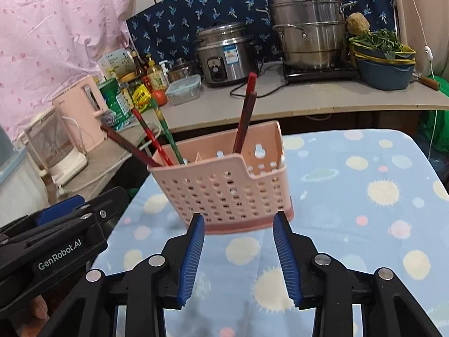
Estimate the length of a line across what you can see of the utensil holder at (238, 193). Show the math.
True size ≈ 16.0 cm
Edges: (211, 134), (232, 232)
Size in the image = √((232 - 211)² + (232 - 134)²) = 100 px
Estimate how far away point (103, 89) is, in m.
0.70
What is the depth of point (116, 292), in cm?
6.1
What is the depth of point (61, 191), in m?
0.42
